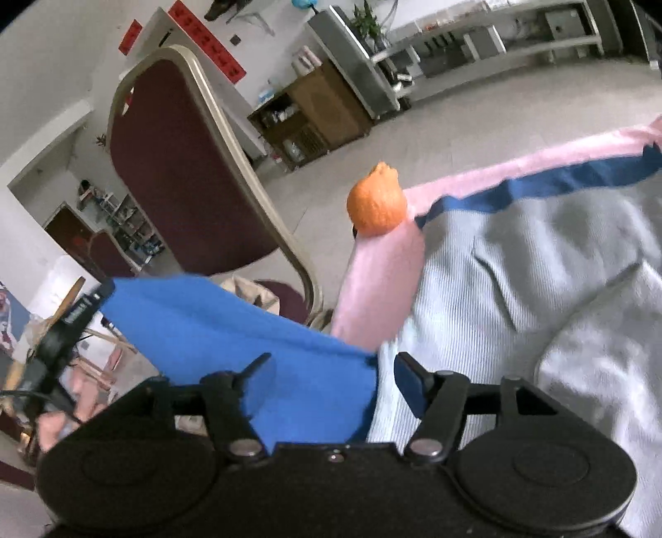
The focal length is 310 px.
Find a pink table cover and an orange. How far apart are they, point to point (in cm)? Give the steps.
Pink table cover: pixel (380, 281), depth ≈ 43.4 cm
Orange: pixel (376, 205), depth ≈ 45.0 cm
Offset across the image ≈ 11.5 cm
Depth offset = 45.0 − 43.4 = 1.6 cm
Straight-line distance = √(offset across the image² + depth offset²) = √(11.5² + 1.6²) = 11.6 cm
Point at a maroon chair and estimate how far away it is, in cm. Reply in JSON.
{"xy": [178, 165], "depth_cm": 46.0}
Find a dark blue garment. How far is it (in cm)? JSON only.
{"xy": [558, 182], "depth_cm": 33.0}
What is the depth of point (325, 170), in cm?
204.1
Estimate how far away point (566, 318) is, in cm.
23.9
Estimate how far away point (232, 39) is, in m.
1.85
